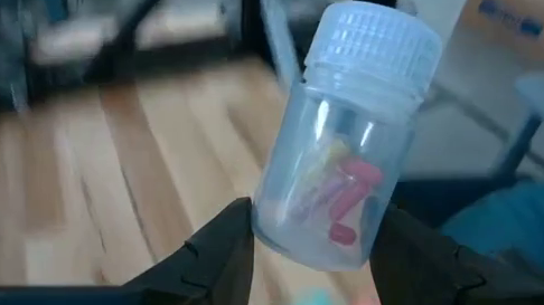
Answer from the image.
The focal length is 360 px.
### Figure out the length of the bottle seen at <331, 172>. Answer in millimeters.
About 66 mm.

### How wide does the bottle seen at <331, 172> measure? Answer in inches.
About 1.3 in.

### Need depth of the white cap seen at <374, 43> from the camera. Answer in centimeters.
About 8.7 cm.

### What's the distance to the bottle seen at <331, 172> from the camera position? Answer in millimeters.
About 89 mm.

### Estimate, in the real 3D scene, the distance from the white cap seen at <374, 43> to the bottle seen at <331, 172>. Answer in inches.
About 1.3 in.

